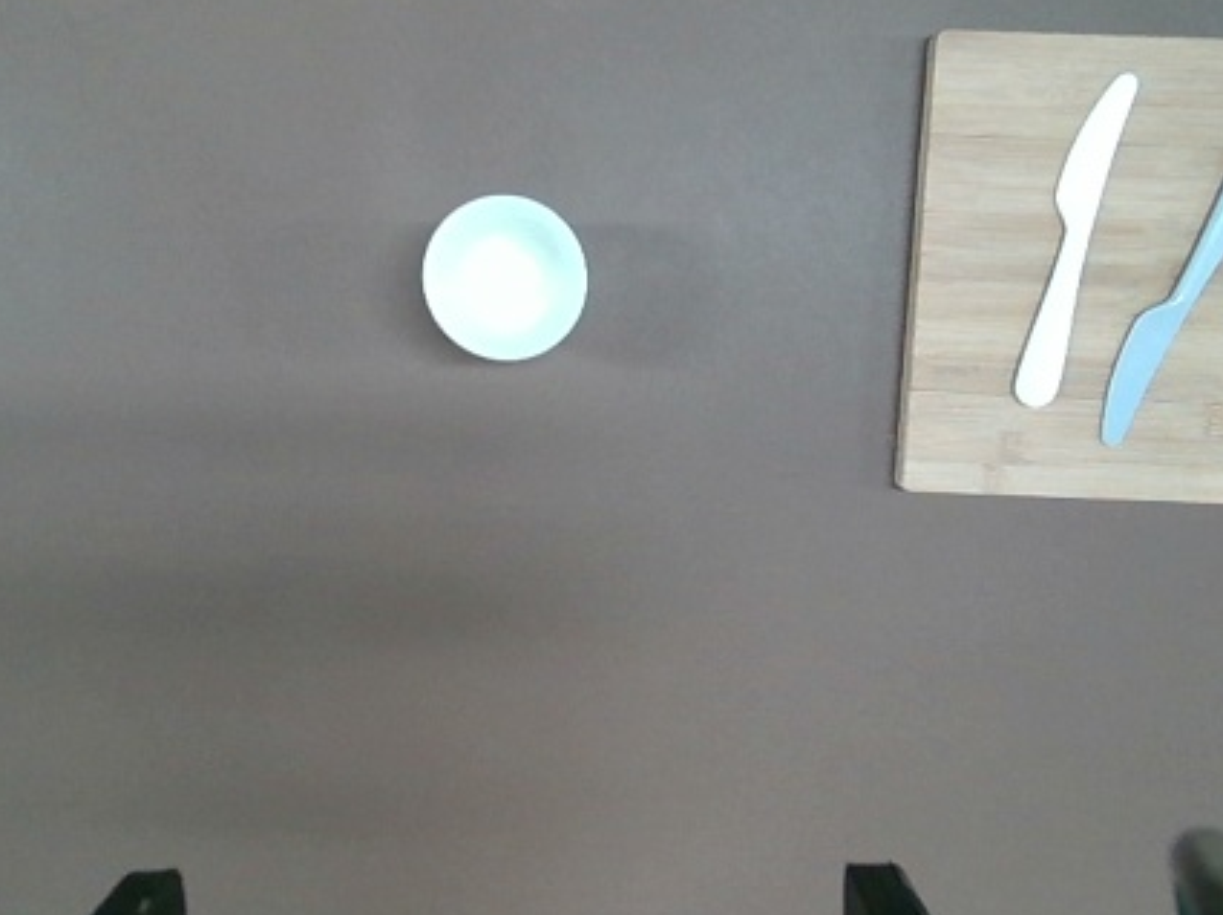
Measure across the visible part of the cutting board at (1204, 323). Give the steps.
Actual span ≈ 23.6 cm
Edge pixels: (1198, 499), (1214, 41)
Span in pixels = √((1214 - 1198)² + (499 - 41)²) = 458 px
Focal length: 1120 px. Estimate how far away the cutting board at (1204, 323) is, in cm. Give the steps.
Distance from the camera = focal length · actual span / span in pixels = 1120 · 23.6 / 458 = 57.7 cm
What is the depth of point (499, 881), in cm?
65.4
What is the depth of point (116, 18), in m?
0.58
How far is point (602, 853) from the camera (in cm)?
64.9
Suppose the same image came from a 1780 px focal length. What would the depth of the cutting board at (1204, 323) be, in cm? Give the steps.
Distance from the camera = focal length · actual span / span in pixels = 1780 · 23.6 / 458 = 91.7 cm
